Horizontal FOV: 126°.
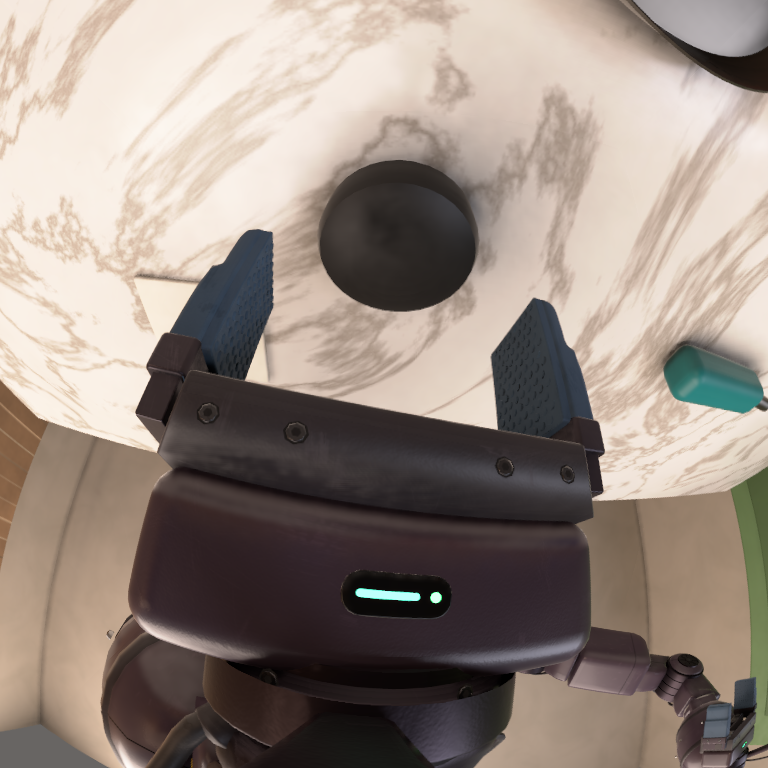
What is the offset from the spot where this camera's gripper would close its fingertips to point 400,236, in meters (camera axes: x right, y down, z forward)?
(0.003, -0.036, 0.024)

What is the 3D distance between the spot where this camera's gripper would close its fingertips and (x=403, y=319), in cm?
11.5

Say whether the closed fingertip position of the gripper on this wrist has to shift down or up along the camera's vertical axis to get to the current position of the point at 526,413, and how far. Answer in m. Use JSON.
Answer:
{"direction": "down", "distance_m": 0.042}

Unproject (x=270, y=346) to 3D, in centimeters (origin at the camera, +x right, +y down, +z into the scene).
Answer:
(-9.3, -3.1, 27.4)

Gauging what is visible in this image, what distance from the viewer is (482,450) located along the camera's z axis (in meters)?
0.070

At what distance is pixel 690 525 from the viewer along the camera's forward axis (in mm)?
1487

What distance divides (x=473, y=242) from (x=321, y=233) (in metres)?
0.075

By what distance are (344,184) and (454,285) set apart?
0.078m

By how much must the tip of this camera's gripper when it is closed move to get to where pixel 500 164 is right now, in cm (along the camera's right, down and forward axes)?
(5.4, -7.8, 1.7)

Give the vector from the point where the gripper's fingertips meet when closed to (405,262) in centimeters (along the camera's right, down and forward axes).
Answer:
(0.6, -2.7, 3.6)

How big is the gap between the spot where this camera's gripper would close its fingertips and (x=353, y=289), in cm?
6.3

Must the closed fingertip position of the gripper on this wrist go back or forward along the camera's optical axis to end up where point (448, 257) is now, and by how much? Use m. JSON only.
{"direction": "forward", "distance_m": 0.032}

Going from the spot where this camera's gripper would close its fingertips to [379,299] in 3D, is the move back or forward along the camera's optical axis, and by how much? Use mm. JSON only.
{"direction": "forward", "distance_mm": 59}

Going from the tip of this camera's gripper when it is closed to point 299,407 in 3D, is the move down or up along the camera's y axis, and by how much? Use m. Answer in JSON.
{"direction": "down", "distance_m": 0.037}

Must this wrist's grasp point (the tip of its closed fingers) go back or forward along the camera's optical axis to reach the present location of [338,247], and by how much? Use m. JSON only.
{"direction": "forward", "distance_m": 0.034}

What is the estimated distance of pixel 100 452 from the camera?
1.790 m

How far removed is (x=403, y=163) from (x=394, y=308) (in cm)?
8.1

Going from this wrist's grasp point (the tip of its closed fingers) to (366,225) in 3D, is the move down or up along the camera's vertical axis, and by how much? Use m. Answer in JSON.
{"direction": "up", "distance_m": 0.040}

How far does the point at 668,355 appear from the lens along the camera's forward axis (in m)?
0.239

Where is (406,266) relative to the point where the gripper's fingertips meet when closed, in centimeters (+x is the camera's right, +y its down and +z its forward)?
(0.6, -2.6, 3.8)
